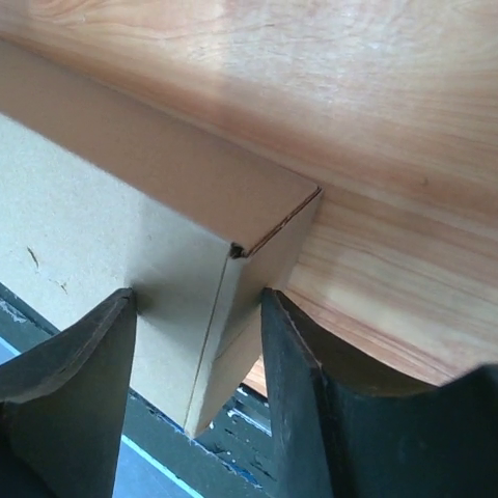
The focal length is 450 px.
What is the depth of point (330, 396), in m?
0.067
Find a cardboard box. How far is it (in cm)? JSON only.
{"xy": [86, 194], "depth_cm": 13.9}
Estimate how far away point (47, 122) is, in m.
0.148
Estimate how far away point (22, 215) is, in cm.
16.8
